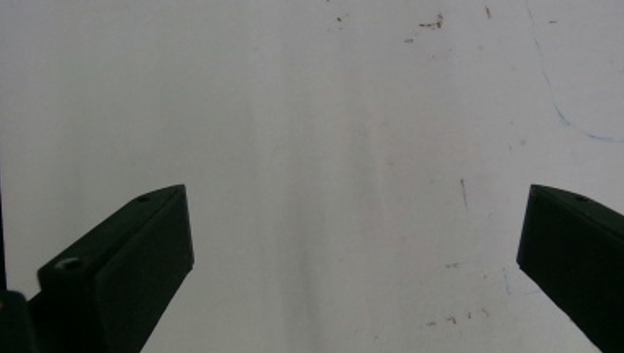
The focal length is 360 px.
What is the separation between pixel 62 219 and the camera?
0.605ft

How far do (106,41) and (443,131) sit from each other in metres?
0.19

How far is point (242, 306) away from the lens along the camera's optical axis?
18.1 cm

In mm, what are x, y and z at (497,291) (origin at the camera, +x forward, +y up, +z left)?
(183, -61, -98)

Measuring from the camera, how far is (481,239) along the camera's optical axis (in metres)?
0.19

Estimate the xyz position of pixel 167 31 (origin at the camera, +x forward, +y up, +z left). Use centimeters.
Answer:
(19.8, 8.0, 7.9)

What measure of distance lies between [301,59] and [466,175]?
0.11m

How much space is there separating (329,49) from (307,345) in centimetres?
15.8

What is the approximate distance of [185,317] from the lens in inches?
7.07

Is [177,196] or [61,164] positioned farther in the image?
[61,164]

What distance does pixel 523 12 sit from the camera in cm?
20.4

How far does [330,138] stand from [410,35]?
7.6 cm

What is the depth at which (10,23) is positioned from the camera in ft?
0.65

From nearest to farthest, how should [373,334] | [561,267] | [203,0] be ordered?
[561,267], [373,334], [203,0]

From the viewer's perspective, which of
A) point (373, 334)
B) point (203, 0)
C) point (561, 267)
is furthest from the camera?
point (203, 0)

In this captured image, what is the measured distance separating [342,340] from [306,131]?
0.11 metres

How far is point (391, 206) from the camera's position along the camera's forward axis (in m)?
0.19

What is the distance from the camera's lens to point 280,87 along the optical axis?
195 millimetres

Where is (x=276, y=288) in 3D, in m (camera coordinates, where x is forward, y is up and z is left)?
(0.182, -0.057, 0.018)

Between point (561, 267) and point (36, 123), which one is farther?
point (36, 123)

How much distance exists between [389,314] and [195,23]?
188 mm

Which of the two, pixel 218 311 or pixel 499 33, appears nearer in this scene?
pixel 218 311

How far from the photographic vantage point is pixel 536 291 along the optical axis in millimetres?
184
